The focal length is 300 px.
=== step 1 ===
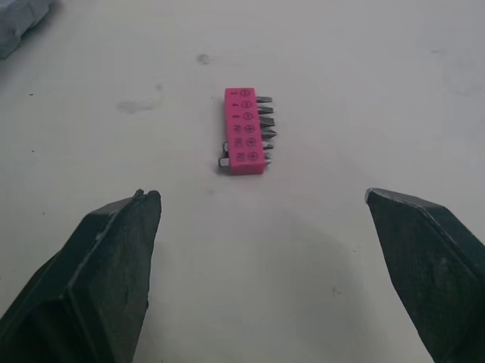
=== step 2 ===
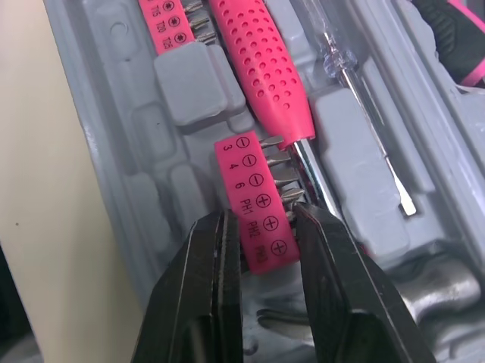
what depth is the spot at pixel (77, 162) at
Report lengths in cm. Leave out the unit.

13.0

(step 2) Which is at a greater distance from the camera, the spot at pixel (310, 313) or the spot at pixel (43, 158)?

spot at pixel (43, 158)

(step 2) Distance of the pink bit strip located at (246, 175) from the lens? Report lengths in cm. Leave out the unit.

9.8

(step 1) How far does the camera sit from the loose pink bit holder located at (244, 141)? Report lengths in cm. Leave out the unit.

13.9

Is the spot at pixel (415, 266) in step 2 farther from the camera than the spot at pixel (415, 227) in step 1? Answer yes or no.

Yes.

